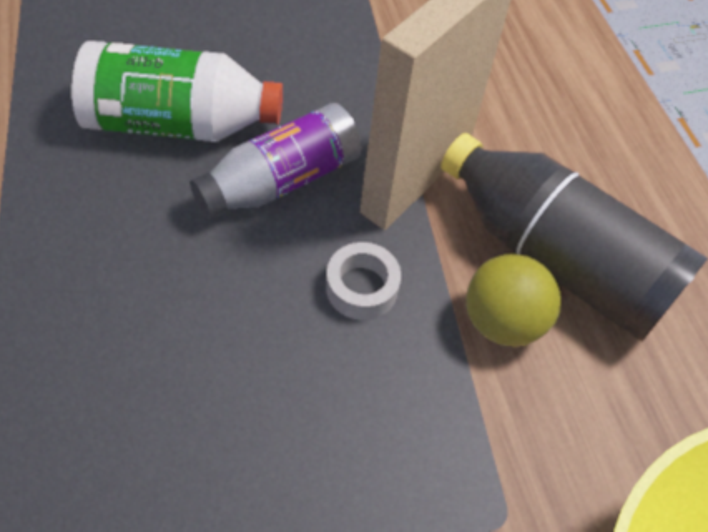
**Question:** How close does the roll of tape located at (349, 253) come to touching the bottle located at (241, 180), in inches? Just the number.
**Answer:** 2.4

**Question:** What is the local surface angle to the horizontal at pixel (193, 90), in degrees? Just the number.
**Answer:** 36

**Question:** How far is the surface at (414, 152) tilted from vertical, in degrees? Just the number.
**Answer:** 0

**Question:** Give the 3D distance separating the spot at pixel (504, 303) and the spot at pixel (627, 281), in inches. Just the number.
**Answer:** 3.0

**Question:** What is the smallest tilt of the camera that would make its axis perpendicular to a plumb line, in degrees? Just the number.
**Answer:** 58

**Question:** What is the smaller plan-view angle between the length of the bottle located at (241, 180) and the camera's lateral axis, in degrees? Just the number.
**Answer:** 34

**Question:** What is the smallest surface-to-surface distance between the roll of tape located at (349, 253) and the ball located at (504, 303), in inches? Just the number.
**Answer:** 1.7

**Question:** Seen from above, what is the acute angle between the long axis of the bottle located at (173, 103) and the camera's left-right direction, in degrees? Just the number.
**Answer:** 5

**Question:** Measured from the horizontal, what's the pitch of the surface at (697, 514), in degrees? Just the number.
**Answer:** 51

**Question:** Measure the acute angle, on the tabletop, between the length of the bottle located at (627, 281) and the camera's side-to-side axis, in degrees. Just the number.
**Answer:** 42

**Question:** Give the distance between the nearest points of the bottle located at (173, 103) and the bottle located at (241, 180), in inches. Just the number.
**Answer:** 0.3

